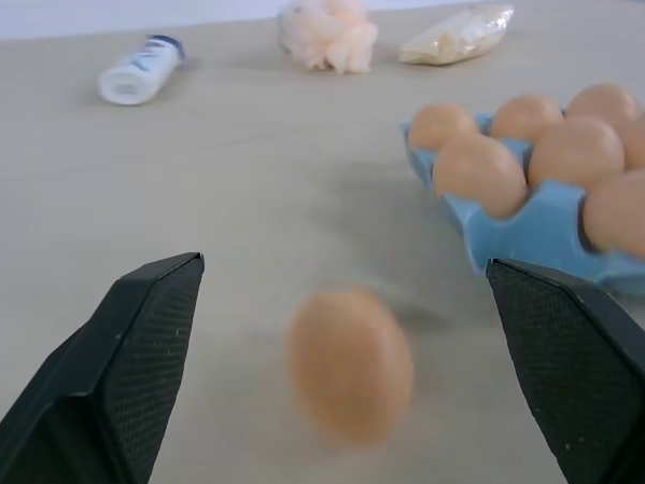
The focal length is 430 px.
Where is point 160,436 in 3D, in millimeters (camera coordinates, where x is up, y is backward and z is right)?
(-35, -74, -29)

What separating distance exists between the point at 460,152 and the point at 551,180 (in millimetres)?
45

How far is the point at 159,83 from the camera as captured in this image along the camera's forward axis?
365 mm

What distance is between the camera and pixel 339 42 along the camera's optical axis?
0.423 metres

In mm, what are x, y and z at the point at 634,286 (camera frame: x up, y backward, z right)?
(-16, -157, 116)

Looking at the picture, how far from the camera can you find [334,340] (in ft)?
0.401

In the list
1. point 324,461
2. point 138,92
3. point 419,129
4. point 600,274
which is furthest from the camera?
point 138,92

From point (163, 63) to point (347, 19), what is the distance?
18.4cm

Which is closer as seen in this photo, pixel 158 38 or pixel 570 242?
pixel 570 242

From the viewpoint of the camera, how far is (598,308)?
0.226ft

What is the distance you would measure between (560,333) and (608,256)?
117 millimetres

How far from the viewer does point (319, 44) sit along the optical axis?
0.429 meters

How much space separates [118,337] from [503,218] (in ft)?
0.553

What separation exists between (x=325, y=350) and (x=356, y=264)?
0.081 meters

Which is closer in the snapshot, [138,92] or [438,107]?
[438,107]

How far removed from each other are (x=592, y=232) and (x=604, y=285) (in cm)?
2.4

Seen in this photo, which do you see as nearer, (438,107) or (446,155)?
(446,155)

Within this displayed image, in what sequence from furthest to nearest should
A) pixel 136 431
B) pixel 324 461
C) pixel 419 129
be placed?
pixel 419 129, pixel 324 461, pixel 136 431

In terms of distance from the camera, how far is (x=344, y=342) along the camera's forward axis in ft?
0.398

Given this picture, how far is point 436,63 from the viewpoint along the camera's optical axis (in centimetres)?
44.2

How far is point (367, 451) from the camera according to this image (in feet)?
0.393

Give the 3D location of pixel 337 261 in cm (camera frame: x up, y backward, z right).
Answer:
(-0.9, -20.0, 0.7)

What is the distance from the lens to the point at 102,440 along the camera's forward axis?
5.8 centimetres
